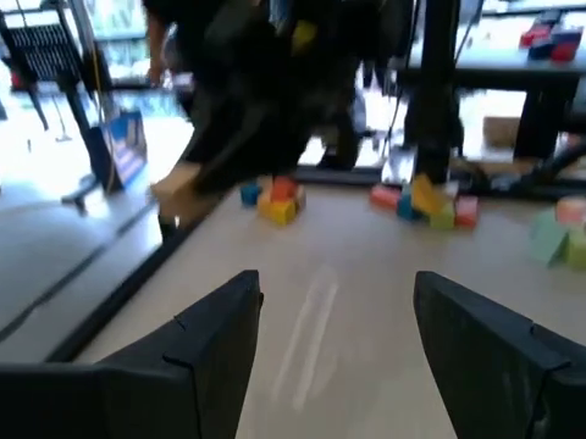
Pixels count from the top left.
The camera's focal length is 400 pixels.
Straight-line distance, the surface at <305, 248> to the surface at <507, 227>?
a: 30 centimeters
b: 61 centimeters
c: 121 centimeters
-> a
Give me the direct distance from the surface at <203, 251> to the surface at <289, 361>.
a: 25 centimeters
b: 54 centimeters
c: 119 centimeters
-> a
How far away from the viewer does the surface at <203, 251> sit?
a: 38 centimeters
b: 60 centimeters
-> b
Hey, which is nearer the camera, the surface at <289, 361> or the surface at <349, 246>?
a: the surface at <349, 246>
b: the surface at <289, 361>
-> b
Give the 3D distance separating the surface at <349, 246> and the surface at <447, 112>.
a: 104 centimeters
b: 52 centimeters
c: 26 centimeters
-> c
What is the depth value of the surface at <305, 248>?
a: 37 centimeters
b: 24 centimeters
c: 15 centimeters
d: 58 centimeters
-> d
